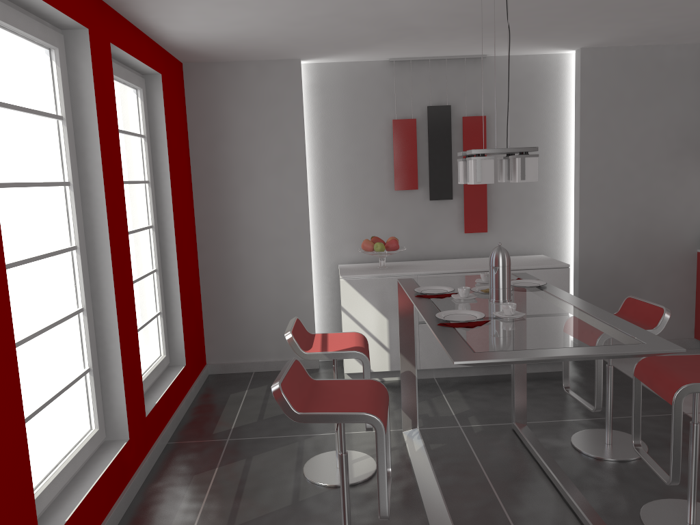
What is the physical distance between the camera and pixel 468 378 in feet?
15.9

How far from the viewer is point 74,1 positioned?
2799mm

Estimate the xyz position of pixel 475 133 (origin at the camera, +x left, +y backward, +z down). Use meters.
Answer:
(-1.07, -5.19, -1.10)

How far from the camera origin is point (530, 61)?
5187 mm

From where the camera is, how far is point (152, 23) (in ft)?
12.0

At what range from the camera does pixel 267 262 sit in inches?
202

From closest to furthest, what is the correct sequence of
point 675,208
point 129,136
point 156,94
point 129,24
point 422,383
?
point 129,24 → point 129,136 → point 156,94 → point 422,383 → point 675,208

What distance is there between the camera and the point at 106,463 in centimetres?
297

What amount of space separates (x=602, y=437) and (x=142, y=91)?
372 centimetres

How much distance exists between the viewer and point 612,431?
12.2 ft

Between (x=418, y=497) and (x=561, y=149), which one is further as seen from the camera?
(x=561, y=149)

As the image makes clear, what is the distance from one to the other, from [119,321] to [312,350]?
1019 mm

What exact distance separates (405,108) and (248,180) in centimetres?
147

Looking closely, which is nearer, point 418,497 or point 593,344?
point 593,344

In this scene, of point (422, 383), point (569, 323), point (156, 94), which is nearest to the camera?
point (569, 323)

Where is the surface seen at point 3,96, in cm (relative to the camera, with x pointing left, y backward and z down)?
(136, -237, -65)

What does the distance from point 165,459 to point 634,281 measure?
4065 millimetres

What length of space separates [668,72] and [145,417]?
481cm

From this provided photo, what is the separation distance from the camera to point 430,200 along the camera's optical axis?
532 centimetres

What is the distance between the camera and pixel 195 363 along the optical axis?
482 centimetres

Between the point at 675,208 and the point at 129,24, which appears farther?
the point at 675,208

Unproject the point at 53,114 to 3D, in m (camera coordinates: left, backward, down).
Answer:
(1.36, -2.79, -0.68)

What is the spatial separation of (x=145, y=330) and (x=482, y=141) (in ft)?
10.3
